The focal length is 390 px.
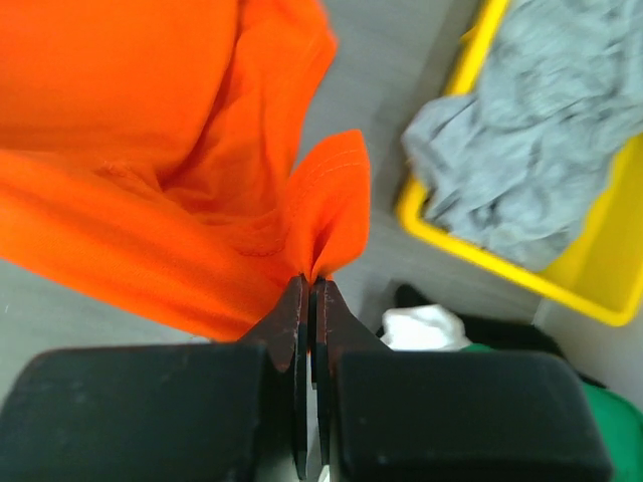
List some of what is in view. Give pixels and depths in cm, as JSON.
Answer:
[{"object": "rumpled grey shirt", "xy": [522, 162], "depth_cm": 35.2}]

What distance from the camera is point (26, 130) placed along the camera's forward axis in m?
0.295

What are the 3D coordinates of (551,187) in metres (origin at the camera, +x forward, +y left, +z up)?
(0.361, -0.211, 0.049)

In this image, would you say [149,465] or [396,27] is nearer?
[149,465]

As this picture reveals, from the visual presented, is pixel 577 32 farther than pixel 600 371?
No

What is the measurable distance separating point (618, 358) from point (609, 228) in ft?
0.427

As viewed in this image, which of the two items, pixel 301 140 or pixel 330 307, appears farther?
pixel 301 140

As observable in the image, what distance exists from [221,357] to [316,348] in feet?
0.163

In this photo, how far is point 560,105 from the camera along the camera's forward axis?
0.364m

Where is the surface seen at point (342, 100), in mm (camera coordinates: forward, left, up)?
(349, -17, 124)

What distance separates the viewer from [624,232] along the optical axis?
38.8cm

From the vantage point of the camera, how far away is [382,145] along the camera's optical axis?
1.179ft

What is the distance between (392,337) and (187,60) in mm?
277

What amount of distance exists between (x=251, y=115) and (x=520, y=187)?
24.3cm

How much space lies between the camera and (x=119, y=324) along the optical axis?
12.86 inches

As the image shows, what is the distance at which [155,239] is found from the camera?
17.9 cm

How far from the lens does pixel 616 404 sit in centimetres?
30.5

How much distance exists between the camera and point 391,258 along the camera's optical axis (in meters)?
0.370
